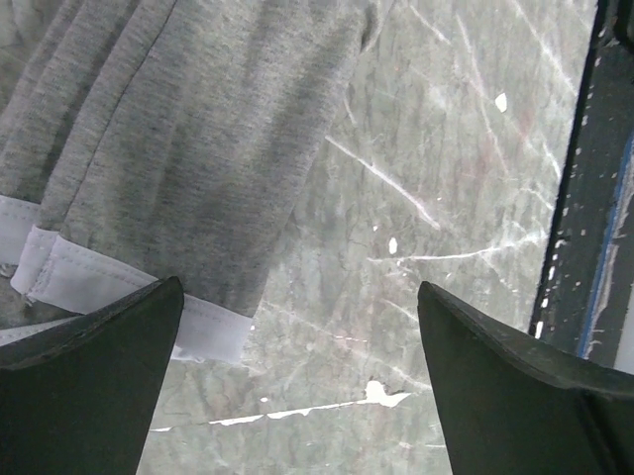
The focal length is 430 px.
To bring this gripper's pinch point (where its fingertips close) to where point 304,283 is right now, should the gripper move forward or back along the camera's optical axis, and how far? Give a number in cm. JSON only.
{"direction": "forward", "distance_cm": 4.6}

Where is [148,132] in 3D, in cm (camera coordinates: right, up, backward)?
(-5.4, 3.4, -13.6)

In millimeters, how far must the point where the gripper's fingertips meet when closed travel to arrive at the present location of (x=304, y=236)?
46

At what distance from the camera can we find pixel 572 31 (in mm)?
262

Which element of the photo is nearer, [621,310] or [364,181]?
[364,181]

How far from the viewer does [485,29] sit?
0.740 feet

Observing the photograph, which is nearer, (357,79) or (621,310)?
(357,79)

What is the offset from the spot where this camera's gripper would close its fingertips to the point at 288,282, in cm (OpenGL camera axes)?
(-0.6, -0.2, -4.2)

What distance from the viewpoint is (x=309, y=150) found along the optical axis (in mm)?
167

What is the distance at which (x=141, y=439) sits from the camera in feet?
0.39

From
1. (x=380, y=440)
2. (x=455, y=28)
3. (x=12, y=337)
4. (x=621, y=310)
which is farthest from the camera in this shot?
(x=621, y=310)

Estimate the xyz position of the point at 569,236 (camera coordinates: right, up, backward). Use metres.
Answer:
(0.173, 0.001, -0.291)

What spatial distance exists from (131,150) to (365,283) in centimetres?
12.5

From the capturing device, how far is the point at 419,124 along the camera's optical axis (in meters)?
0.21

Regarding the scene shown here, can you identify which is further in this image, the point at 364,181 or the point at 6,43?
the point at 364,181

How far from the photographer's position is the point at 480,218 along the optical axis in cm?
24.8

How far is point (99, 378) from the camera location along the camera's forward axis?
0.09 metres

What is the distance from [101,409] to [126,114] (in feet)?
0.28

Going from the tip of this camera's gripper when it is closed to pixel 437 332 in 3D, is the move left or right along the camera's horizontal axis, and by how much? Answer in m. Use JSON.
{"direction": "right", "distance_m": 0.042}

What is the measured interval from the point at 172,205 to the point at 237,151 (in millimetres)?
29

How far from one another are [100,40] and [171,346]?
0.319 feet

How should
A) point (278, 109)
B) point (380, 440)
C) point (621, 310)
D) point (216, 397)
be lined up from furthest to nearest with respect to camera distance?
point (621, 310)
point (380, 440)
point (216, 397)
point (278, 109)

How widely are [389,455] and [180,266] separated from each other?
0.17 metres

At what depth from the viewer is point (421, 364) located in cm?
24.4

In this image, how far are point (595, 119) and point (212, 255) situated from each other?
27.8 centimetres

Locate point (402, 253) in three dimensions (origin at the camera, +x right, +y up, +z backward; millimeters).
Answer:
(44, -8, -222)

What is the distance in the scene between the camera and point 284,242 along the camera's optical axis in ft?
0.61
